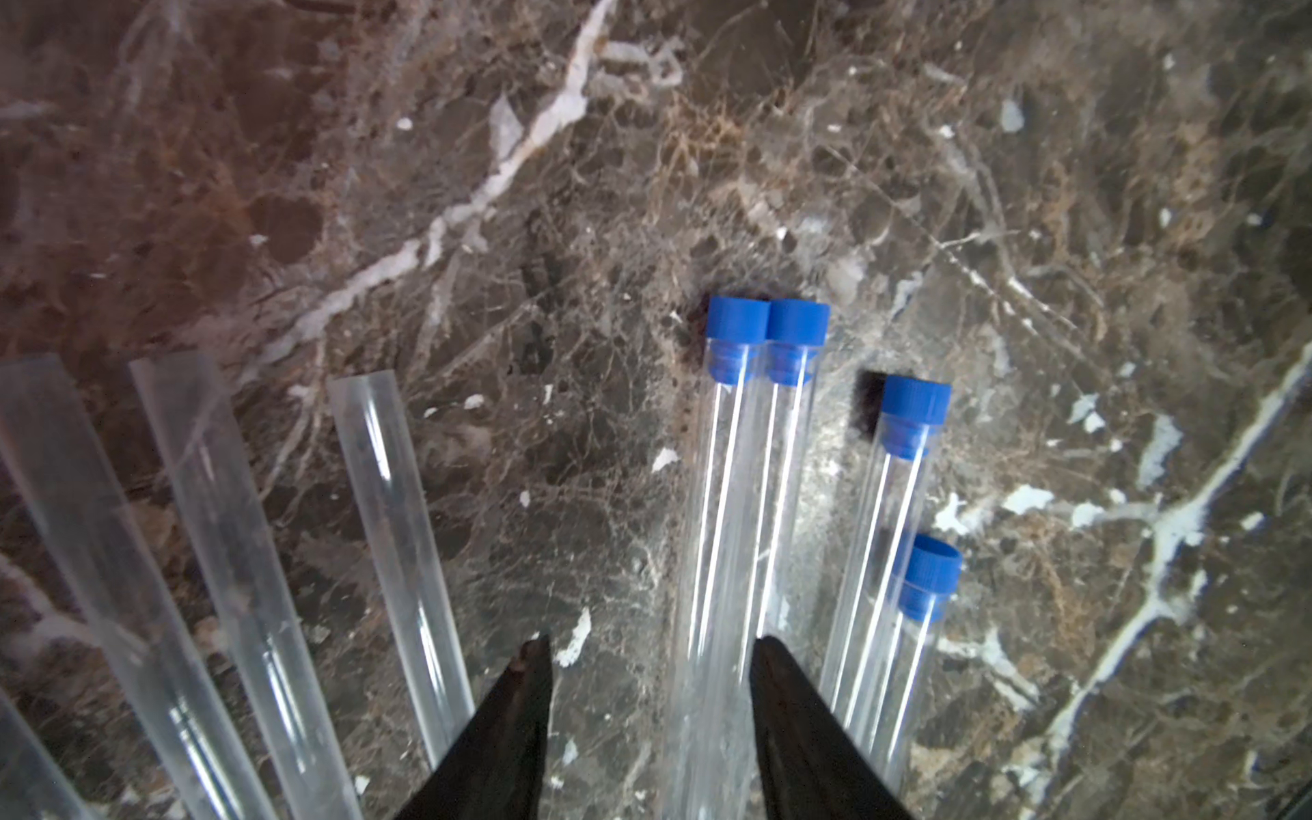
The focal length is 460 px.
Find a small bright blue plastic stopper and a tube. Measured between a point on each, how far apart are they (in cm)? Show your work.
Small bright blue plastic stopper: pixel (735, 322), depth ~ 11.3 cm
Tube: pixel (371, 428), depth ~ 12.5 cm
Gap across the image ~ 10.0 cm
Depth gap = 12.5 - 11.3 = 1.2 cm
Distance = sqrt(gap across the image**2 + depth gap**2) = sqrt(10.0**2 + 1.2**2) = 10.1 cm
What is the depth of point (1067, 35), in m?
0.120
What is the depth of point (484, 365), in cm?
12.4
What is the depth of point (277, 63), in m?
0.110
